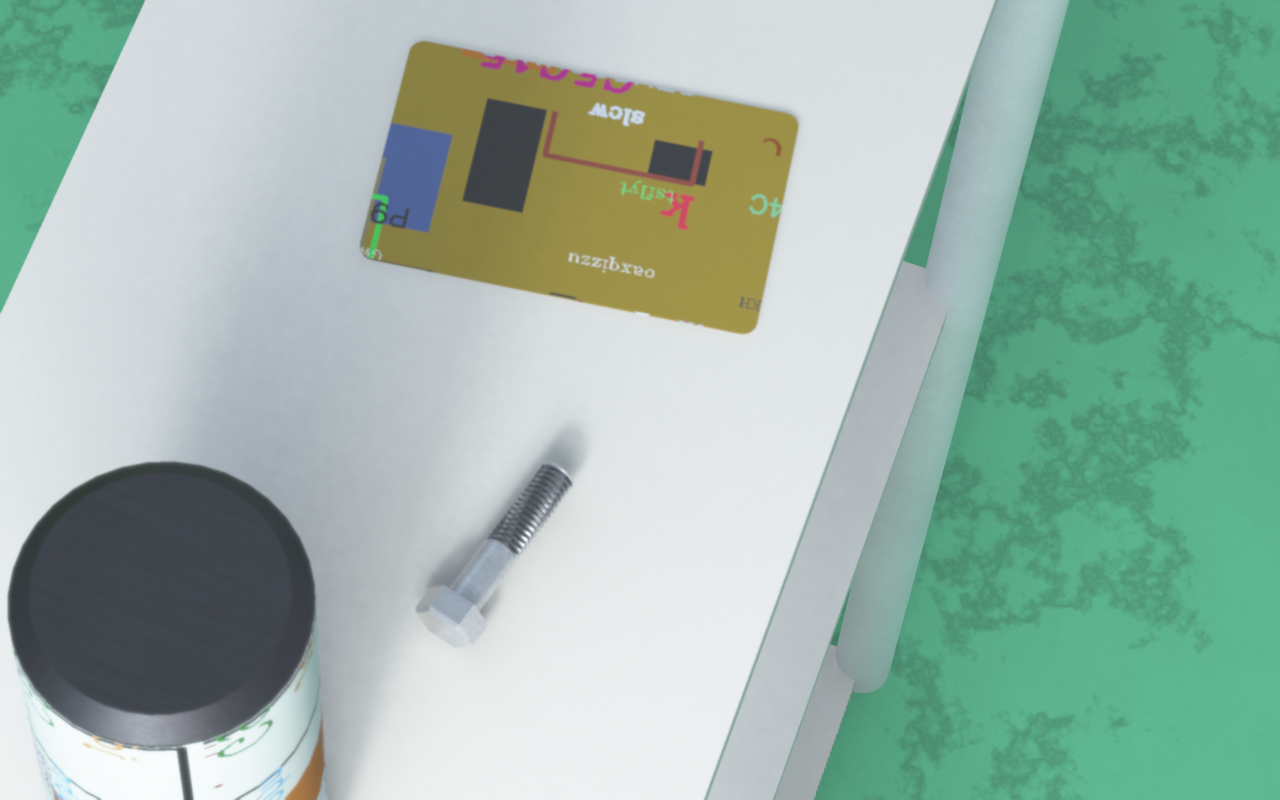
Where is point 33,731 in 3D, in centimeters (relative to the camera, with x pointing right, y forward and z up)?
(-10.8, 78.8, -5.9)

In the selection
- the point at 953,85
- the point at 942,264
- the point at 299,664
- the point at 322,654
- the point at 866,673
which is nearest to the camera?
the point at 299,664

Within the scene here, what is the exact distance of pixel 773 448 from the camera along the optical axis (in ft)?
3.023

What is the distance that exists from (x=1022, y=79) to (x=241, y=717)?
0.448m

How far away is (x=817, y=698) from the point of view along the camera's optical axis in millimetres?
1533

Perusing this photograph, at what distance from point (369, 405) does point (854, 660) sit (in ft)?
2.035

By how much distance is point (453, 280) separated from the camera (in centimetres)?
93.4

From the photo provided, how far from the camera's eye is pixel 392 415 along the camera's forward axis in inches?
36.25

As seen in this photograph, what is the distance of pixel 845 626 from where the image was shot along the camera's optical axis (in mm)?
1508

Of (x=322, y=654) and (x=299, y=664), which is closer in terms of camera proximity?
(x=299, y=664)

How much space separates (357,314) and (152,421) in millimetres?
49

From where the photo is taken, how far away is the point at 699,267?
0.937 meters

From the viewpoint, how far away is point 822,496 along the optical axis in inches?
48.88

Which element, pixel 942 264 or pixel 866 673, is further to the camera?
pixel 866 673

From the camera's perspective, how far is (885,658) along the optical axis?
4.988 ft

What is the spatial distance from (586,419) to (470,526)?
0.034 metres

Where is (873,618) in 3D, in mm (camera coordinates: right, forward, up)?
(78, 1483, -73)
